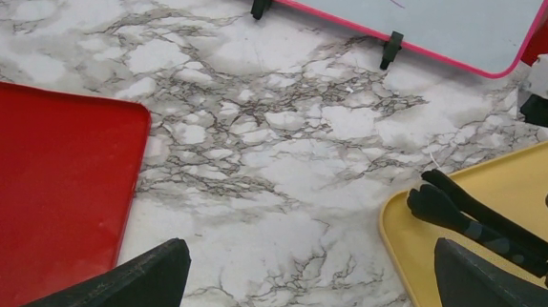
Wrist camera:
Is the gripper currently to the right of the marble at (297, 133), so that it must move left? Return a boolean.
True

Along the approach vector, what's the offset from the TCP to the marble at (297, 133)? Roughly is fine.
Approximately 9 in.

